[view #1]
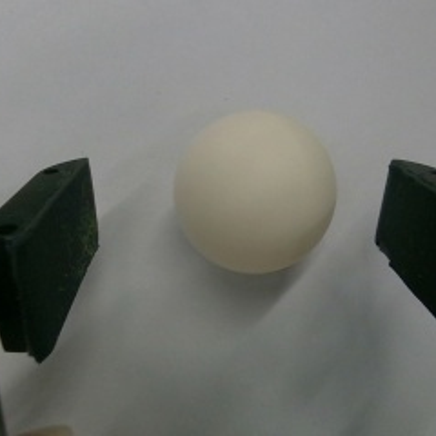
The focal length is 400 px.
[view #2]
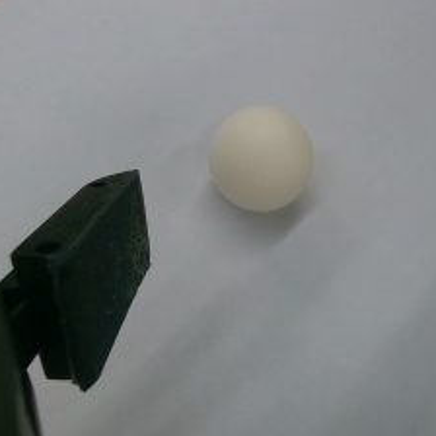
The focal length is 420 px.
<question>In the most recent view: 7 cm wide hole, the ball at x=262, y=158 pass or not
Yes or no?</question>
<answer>yes</answer>
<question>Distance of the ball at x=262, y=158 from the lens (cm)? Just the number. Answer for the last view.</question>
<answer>14.6</answer>
